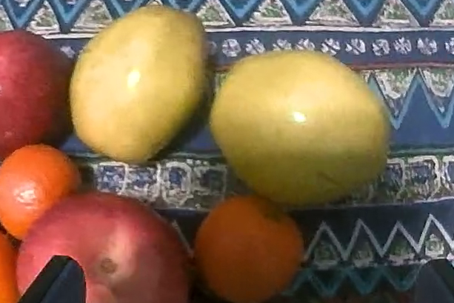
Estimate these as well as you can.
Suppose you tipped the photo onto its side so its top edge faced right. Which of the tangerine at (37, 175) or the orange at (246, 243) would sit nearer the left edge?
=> The orange
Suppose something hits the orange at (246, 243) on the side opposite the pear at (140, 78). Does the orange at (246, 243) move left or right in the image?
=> Left
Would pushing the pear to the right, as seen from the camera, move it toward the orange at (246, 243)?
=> Yes
